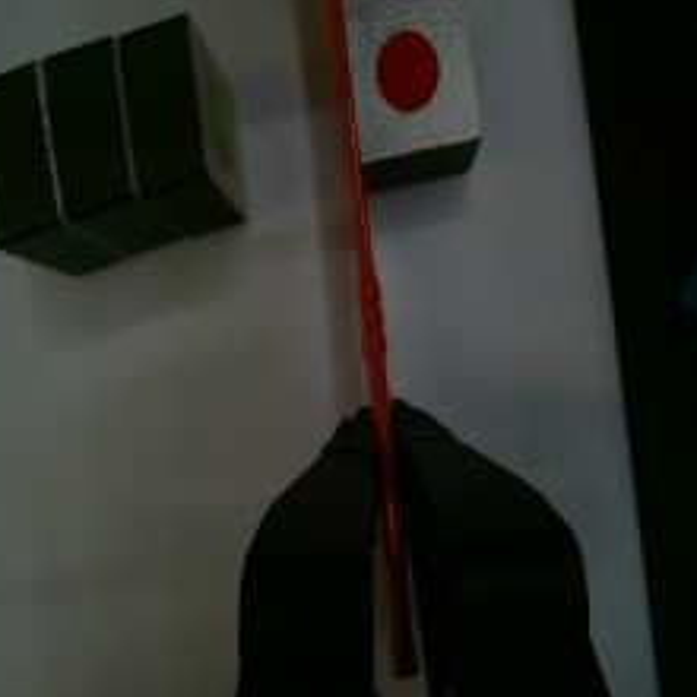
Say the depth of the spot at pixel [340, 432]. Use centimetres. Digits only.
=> 11.3
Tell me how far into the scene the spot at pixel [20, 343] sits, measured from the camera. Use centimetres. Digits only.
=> 17.2
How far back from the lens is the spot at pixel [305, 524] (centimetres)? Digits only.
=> 8.0
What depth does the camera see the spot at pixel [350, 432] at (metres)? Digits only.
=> 0.112
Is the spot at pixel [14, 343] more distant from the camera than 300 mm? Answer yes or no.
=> no
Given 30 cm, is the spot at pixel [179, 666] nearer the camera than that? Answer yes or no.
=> yes
